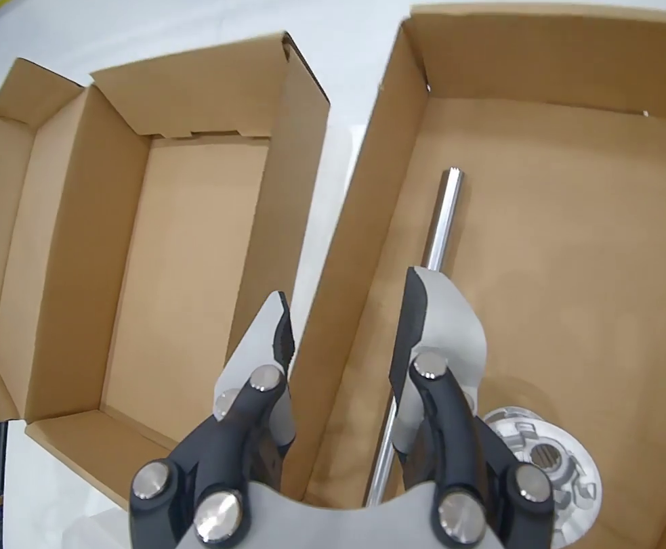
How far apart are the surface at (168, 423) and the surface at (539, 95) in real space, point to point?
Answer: About 37.6 centimeters.
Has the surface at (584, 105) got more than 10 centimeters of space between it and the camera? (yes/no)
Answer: Yes.
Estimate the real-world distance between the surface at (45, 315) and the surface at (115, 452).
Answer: About 13.3 centimeters.
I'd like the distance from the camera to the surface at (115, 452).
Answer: Looks like 26.4 centimeters.
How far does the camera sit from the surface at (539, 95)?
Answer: The surface at (539, 95) sits about 17.9 centimeters away.
